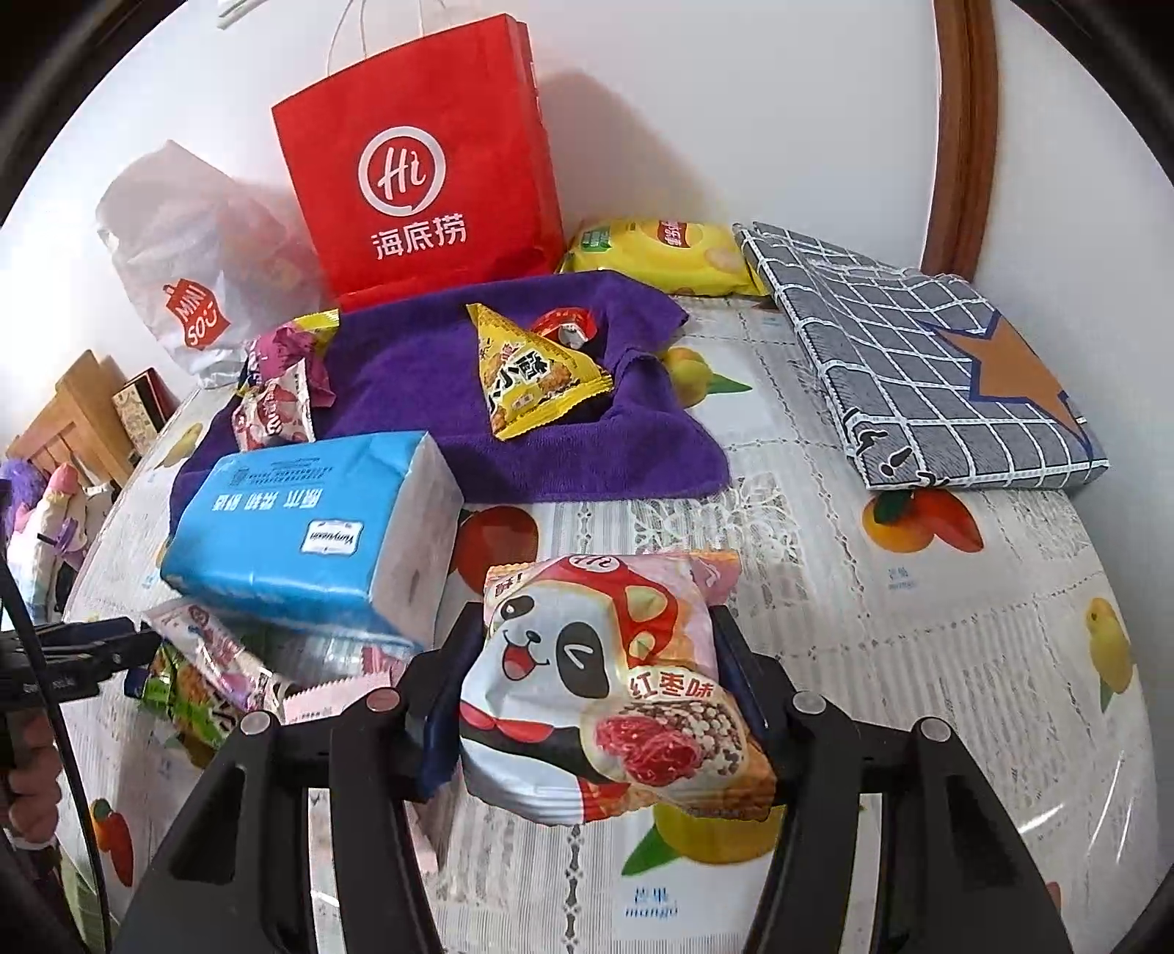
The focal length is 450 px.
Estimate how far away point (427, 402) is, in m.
0.295
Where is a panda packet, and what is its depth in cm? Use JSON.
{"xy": [602, 676], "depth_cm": 7.9}
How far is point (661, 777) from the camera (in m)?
0.064
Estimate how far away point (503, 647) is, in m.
0.082
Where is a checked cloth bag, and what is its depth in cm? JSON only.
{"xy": [918, 353], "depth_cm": 26.6}
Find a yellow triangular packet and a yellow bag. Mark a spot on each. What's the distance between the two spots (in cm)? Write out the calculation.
Yellow triangular packet: at (529, 375), depth ≈ 21.5 cm
Yellow bag: at (661, 254), depth ≈ 35.6 cm
Difference in the image plane ≈ 18.0 cm
Depth difference = 35.6 - 21.5 = 14.1 cm
Straight-line distance = sqrt(difference in the image plane^2 + depth difference^2) = sqrt(18.0^2 + 14.1^2) = 22.9 cm
